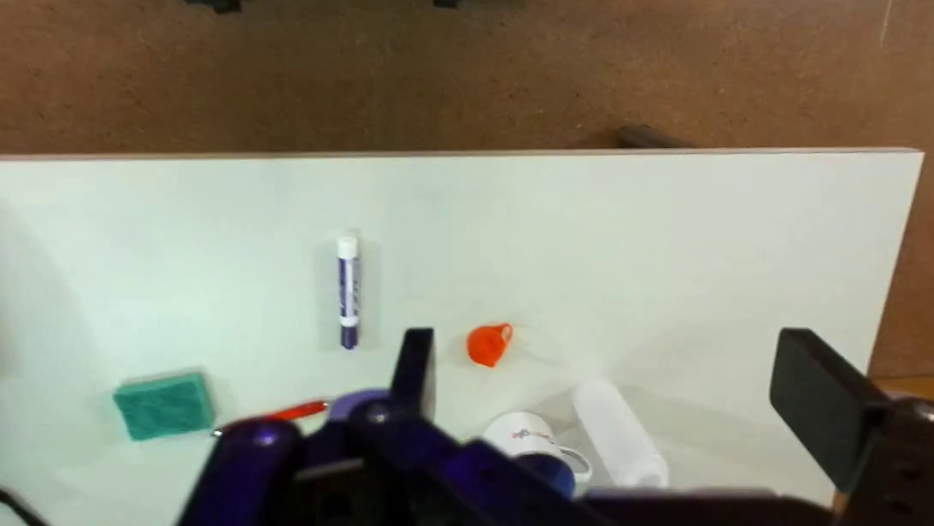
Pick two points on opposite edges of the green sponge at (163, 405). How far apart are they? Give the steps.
Actual size: about 6.4 cm
Edges: (159, 377), (168, 436)
Size in pixels = sqrt((168 - 159)^2 + (436 - 377)^2) = 60 px
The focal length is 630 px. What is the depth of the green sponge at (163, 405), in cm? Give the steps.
Depth = focal length * actual size / size in pixels = 630 * 6.4 / 60 = 67.2 cm
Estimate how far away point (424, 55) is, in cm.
128.8
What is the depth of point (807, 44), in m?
1.412
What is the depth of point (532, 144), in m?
1.387
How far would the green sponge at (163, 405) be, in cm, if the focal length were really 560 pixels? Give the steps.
Depth = focal length * actual size / size in pixels = 560 * 6.4 / 60 = 59.7 cm
